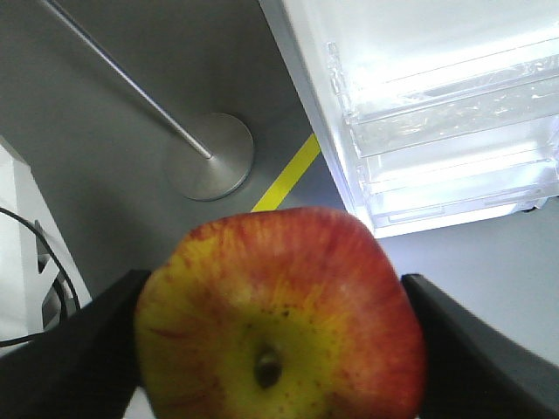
depth of the spot at 243,208
Measure in feet. Answer: 3.9
Along the viewing direction, how far away is the spot at 64,78, in feet? Answer: 5.1
Can you tell how far the spot at 499,228 is from the camera, in feet? Answer: 3.3
What's the z-distance of the spot at 26,26 from the camera, in feet? Answer: 5.7
Which is at less depth: the spot at 150,219 or the spot at 442,274? Answer: spot at 442,274
what's the real distance the spot at 499,228 to the spot at 64,78
Measure in feet. Answer: 4.9
